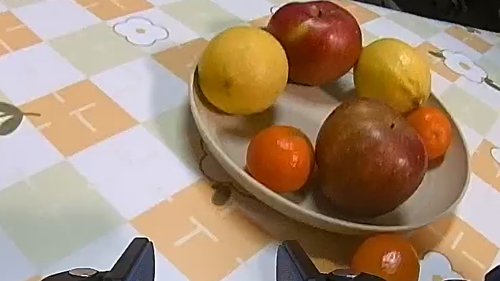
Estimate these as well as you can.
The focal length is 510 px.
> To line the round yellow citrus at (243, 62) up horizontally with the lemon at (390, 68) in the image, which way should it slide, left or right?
right
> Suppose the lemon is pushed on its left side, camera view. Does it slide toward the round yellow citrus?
no
